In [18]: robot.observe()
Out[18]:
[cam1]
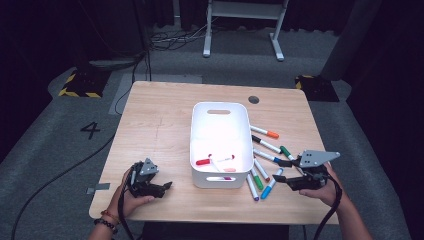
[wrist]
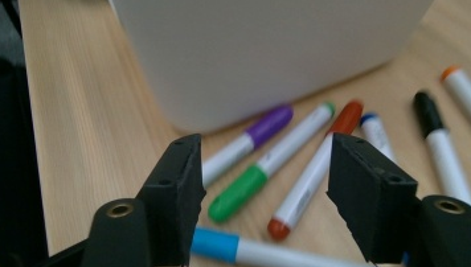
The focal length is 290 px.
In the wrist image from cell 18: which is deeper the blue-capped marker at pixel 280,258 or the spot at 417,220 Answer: blue-capped marker at pixel 280,258
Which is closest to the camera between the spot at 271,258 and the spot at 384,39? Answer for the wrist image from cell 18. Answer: spot at 271,258
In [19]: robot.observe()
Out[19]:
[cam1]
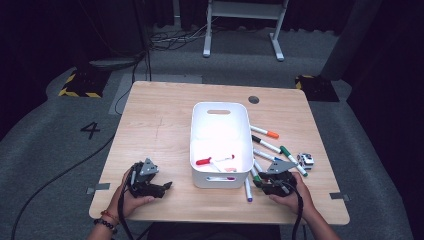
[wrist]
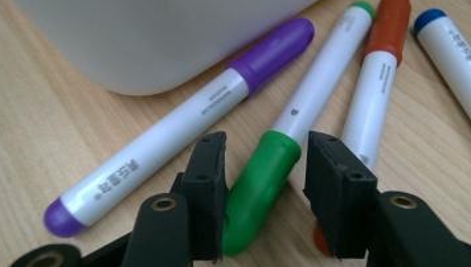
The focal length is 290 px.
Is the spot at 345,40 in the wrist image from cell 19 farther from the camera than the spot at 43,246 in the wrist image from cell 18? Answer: No
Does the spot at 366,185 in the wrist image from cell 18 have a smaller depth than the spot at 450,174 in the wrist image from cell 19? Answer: Yes
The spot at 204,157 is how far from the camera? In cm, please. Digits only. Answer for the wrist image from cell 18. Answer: 22.3
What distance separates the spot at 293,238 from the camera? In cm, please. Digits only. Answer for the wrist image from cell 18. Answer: 18.9
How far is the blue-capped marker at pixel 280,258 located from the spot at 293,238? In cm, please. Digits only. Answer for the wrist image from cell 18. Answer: 2.3
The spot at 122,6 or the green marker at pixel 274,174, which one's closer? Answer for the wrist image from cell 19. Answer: spot at 122,6
